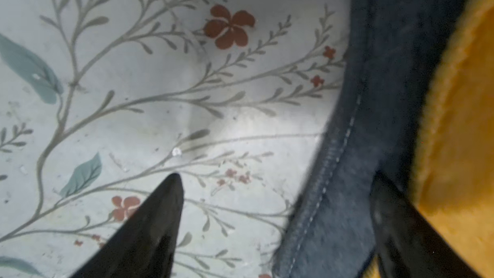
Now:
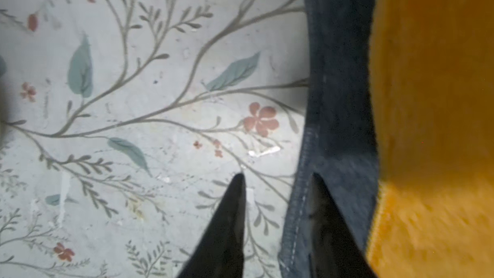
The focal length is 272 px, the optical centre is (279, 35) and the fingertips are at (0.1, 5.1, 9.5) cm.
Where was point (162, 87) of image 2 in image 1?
[15, 204]
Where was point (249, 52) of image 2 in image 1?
[87, 155]
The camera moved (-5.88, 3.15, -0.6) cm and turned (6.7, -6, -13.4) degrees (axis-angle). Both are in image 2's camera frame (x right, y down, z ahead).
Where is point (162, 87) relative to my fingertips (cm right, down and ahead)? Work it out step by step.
In image 1: (15, 204)
Lens distortion: small
With the camera's turn undone = (15, 204) rotated by (-6.7, 6, 13.4) degrees = (18, 169)
Disparity in x = 18 − 162 = -144 px
Pixels from centre = 18 − 279 = -261 px
Depth = (focal length × move right − pixels from centre × move ahead) ÷ disparity = (272 × (-5.88) − (-261) × (-0.6)) ÷ (-144) = (-1599.36 − 156.6) ÷ (-144) = -1755.96 ÷ (-144) = 12.2 cm
Right of the camera = (x − centre x) × depth ÷ focal length = (162 − 279) × 12.2 ÷ 272 = -5.2 cm
Down from the camera = (y − centre y) × depth ÷ focal length = (87 − 35) × 12.2 ÷ 272 = 2.3 cm
Offset = (right, down, depth) − fingertips = (-5.2, 2.3, 12.2) − (0.1, 5.1, 9.5) = (-5.3, -2.8, 2.7) cm
Between the fingers? no
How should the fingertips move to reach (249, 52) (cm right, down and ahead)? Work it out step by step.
In image 1: (87, 155)
Lens distortion: small
With the camera's turn undone = (87, 155) rotated by (-6.7, 6, 13.4) degrees = (94, 140)
Disparity in x = 94 − 249 = -155 px
Pixels from centre = 94 − 279 = -185 px
Depth = (focal length × move right − pixels from centre × move ahead) ÷ disparity = (272 × (-5.88) − (-185) × (-0.6)) ÷ (-155) = (-1599.36 − 111) ÷ (-155) = -1710.36 ÷ (-155) = 11.0 cm
Right of the camera = (x − centre x) × depth ÷ focal length = (249 − 279) × 11.0 ÷ 272 = -1.2 cm
Down from the camera = (y − centre y) × depth ÷ focal length = (52 − 35) × 11.0 ÷ 272 = 0.7 cm
Offset = (right, down, depth) − fingertips = (-1.2, 0.7, 11.0) − (0.1, 5.1, 9.5) = (-1.3, -4.4, 1.5) cm
Between the fingers? no
